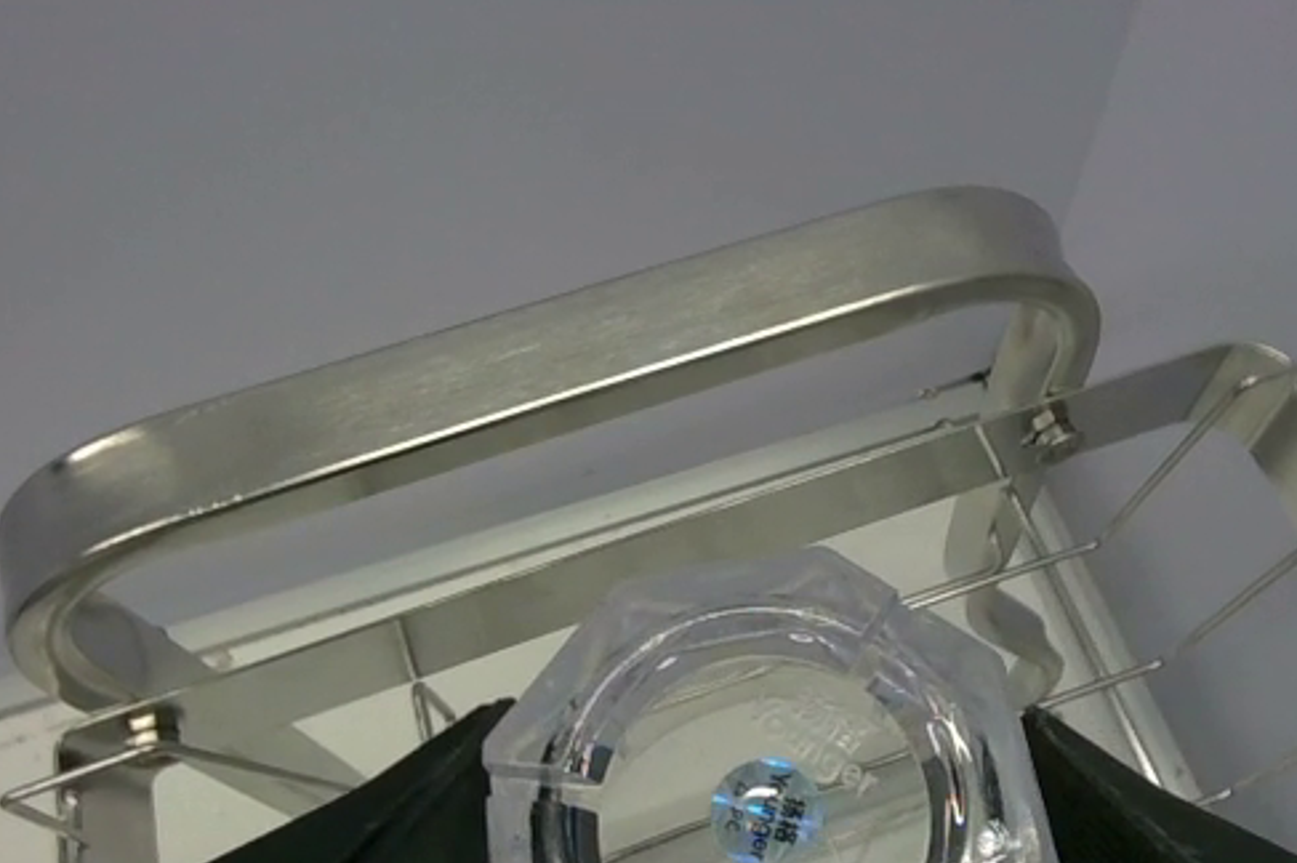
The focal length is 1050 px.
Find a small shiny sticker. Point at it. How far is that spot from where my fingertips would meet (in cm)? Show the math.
Where the fingertips would meet: pixel (765, 702), depth ≈ 14.9 cm
Small shiny sticker: pixel (768, 805), depth ≈ 12.8 cm
Forward = object depth - fingertip depth = 12.8 - 14.9 = -2.1 cm
Right of the fingertips ≈ 0.1 cm
Down from the fingertips ≈ 1.0 cm
Total distance = sqrt(forward^2 + right^2 + down^2) = sqrt((-2.1)^2 + 0.1^2 + 1.0^2) = 2.3 cm
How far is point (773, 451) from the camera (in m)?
0.641
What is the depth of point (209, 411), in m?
0.156
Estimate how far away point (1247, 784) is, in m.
0.518
